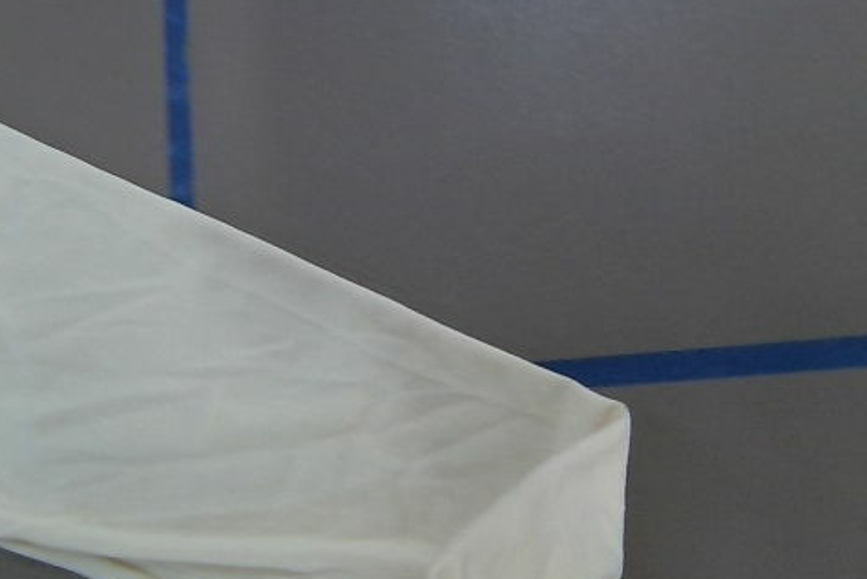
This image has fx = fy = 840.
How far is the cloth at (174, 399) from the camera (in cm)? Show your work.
Actual size: about 13.3 cm
Opposite edges: (92, 578), (250, 236)
Size in the image = sqrt((250 - 92)^2 + (578 - 236)^2) = 377 px
Distance from the camera = focal length * actual size / size in the image = 840 * 13.3 / 377 = 29.6 cm
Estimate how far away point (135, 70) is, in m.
0.338
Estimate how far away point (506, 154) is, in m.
0.305
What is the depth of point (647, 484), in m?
0.278
